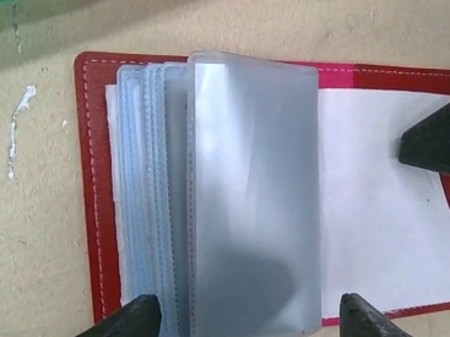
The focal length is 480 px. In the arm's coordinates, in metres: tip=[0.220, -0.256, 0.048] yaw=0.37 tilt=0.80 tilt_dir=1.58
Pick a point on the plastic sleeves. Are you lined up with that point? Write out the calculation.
Plastic sleeves: at (250, 196)
Spot straight below the gripper: (233, 293)
Gap right in the image: about 0.006 m
Gap up in the image: about 0.033 m
Image right, in the arm's axes = (cos(yaw), sin(yaw)) = (cos(0.37), sin(0.37)) = (0.932, 0.362)
Image up, in the arm's axes = (-sin(yaw), cos(yaw)) = (-0.362, 0.932)
Move = gap right * image right + gap up * image up = 0.006 * (0.932, 0.362) + 0.033 * (-0.362, 0.932) = (-0.006, 0.033) m
New position = tip + move = (0.220, -0.256) + (-0.006, 0.033) = (0.214, -0.223) m
Length of the move = sqrt((-0.006)^2 + 0.033^2) = 0.034 m
Lined up (within 0.02 m)? 0.034 >= 0.02, so no
